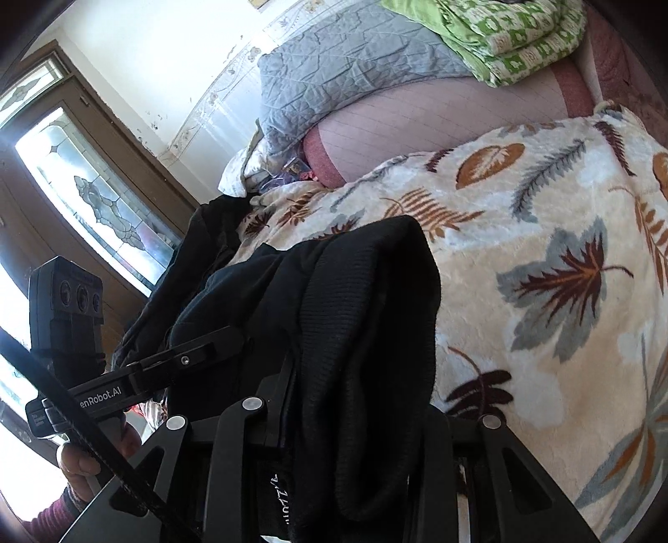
What's the distance from my viewpoint to the surface at (364, 114) in cm? about 50.6 cm
For the log: distance between the pants at (367, 318) and the surface at (439, 90) in cm? about 57.1 cm
From where the camera is, is the pants at (367, 318) the more distant one compared to the blanket at (542, 259)? (Y/N) N
depth check: the surface at (293, 238) beyond the surface at (534, 392)? (Y/N) Y
How far away does the surface at (196, 322) sit from the point where this was shot in cm? about 14.8 cm
How far does the camera sit from the surface at (439, 90) in cm? about 38.7 cm
